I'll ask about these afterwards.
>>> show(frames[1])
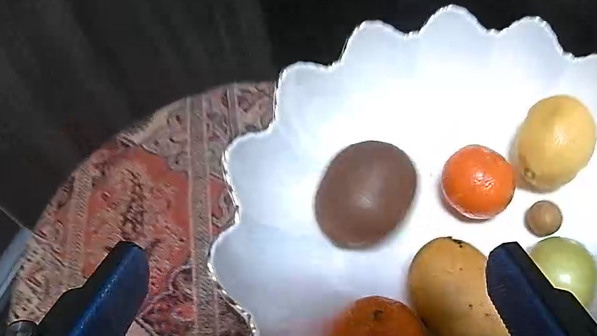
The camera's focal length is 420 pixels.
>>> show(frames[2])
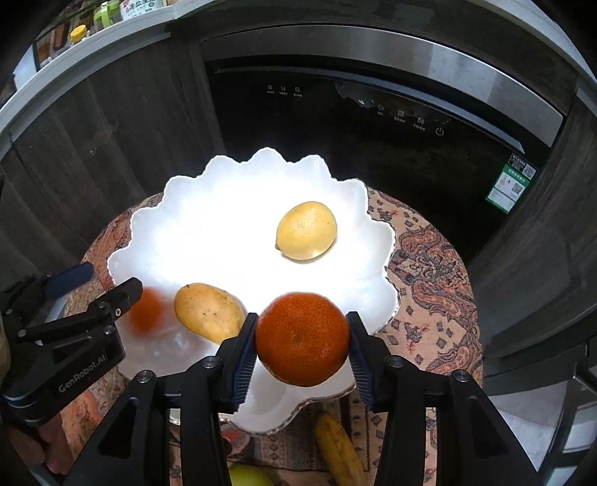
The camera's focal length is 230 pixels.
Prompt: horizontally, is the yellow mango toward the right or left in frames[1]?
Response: right

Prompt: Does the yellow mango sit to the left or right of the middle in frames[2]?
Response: left

